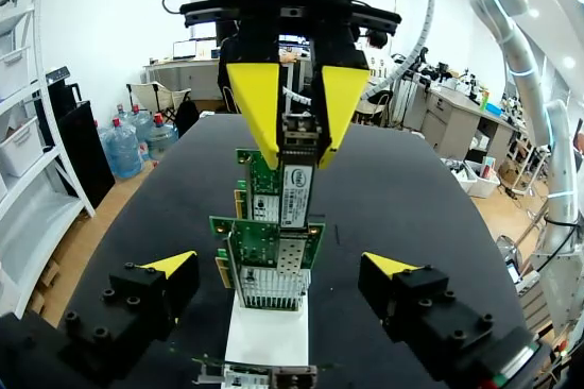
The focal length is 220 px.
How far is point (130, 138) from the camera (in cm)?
143.4
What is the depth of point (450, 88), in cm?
199.5
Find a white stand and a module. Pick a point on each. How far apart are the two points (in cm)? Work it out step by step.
White stand: pixel (269, 338), depth ≈ 17.9 cm
Module: pixel (265, 258), depth ≈ 14.2 cm
Difference across the image ≈ 10.7 cm
Depth difference = 17.9 - 14.2 = 3.7 cm
Total distance = sqrt(difference across the image^2 + depth difference^2) = sqrt(10.7^2 + 3.7^2) = 11.3 cm
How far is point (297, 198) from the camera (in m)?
0.11
